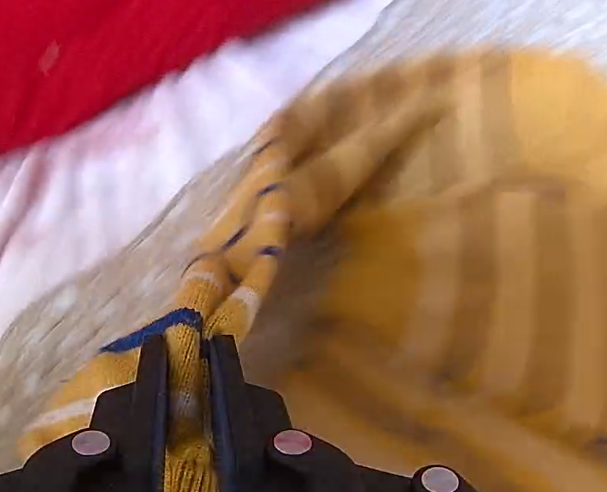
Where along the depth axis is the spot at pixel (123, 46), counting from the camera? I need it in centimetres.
38.4 centimetres.
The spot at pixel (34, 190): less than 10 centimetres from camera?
No.
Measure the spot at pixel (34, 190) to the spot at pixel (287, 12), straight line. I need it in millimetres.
305 millimetres.
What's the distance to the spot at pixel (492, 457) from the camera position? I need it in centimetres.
16.4 centimetres.
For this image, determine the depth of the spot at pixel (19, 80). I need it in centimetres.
35.7 centimetres.
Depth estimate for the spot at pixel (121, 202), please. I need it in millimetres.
330 millimetres.
